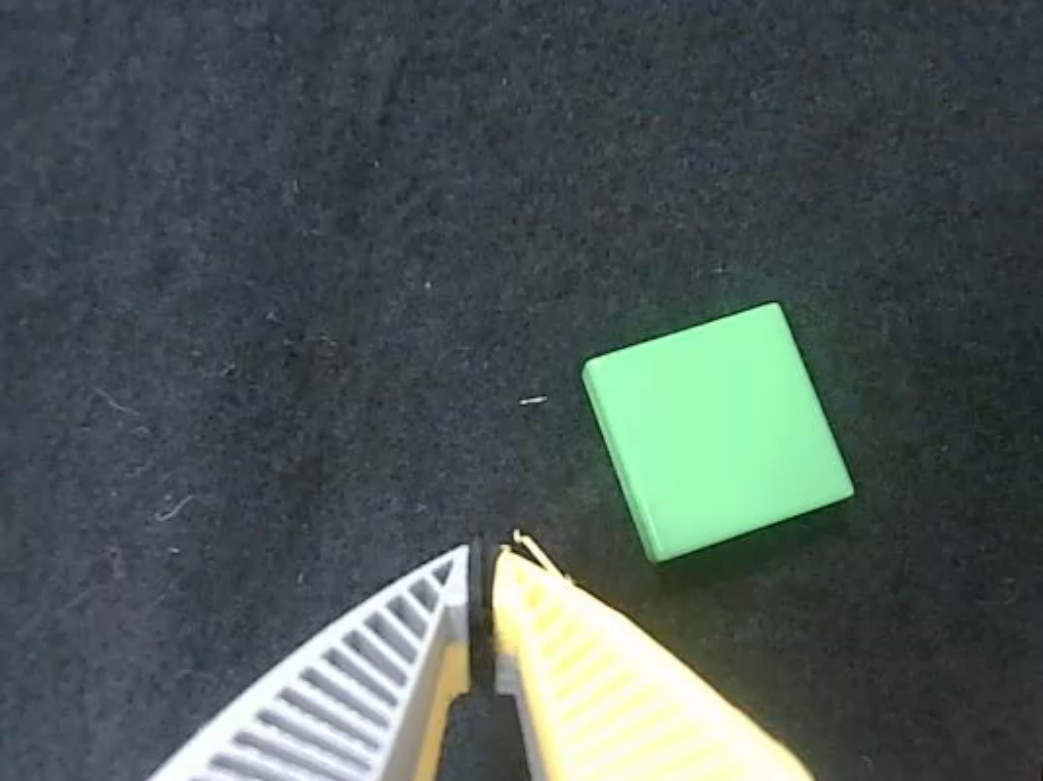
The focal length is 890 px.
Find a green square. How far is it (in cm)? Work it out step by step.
Position in the image: (717, 432)
Endpoints: (613, 465), (815, 396)
Size in pixels = sqrt((815 - 613)^2 + (465 - 396)^2) = 213 px
Real size ≈ 3.5 cm
Distance from the camera = focal length * real size / size in pixels = 890 * 3.5 / 213 = 14.6 cm
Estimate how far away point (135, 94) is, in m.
0.158
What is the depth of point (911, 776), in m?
0.146
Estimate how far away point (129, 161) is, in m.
0.156
